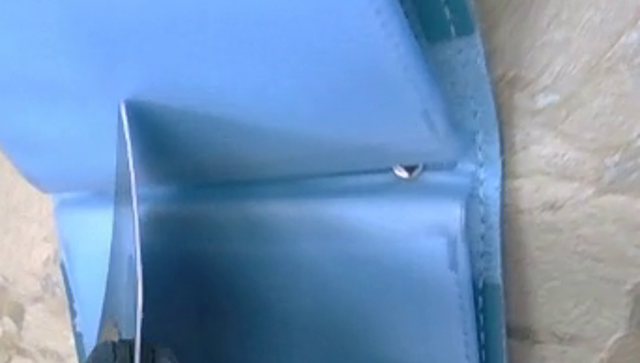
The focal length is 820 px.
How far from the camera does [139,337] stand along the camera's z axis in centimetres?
13.2

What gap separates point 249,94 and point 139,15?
0.02m

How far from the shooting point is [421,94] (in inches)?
5.04

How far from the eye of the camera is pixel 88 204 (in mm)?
166

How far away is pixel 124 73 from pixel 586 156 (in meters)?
0.07

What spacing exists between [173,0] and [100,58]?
2.0cm

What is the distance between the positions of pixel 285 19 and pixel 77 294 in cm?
8.7

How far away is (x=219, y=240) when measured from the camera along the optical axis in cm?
15.2

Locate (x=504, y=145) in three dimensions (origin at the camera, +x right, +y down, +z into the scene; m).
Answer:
(0.029, -0.006, 0.142)

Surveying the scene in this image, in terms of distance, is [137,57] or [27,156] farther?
[27,156]

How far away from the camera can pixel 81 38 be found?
13.3cm

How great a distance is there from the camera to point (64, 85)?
0.465ft

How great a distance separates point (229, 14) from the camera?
12.3 centimetres

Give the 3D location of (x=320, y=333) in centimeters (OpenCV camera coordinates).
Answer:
(0.0, 2.7, 14.7)

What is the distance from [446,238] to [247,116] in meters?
0.04

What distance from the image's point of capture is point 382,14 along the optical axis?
119 mm

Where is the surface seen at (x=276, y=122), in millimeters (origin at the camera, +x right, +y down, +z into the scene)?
(-8, -10, 136)

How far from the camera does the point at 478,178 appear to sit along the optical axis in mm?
139
